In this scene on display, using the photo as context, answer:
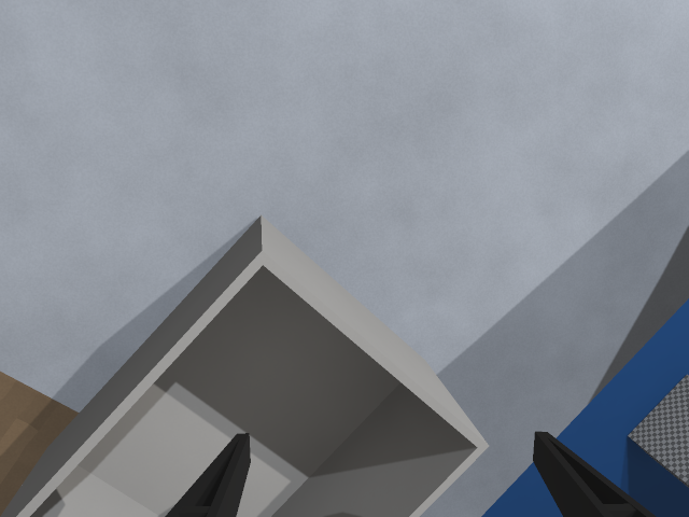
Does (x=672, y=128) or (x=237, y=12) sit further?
(x=672, y=128)

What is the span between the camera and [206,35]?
0.171m

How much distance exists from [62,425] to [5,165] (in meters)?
0.098

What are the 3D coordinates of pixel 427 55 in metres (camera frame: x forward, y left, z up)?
(0.184, -0.030, 0.074)

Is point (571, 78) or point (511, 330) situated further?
point (511, 330)

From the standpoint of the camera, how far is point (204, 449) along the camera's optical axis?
201mm

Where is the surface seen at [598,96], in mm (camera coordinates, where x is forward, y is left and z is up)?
(199, -100, 64)

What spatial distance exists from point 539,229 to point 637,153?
0.166 feet

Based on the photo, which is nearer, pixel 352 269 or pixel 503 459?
pixel 352 269

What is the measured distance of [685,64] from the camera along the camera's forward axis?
0.661 ft

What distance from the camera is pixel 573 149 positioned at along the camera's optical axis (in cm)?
20.2

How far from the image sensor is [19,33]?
0.532 feet

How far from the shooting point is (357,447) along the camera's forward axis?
199mm

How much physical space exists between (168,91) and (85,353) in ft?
0.332

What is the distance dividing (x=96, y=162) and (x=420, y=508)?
156 mm

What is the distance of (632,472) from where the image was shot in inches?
55.77

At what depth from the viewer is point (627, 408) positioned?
53.64 inches

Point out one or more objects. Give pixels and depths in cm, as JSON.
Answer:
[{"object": "bin", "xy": [268, 390], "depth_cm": 19.9}]
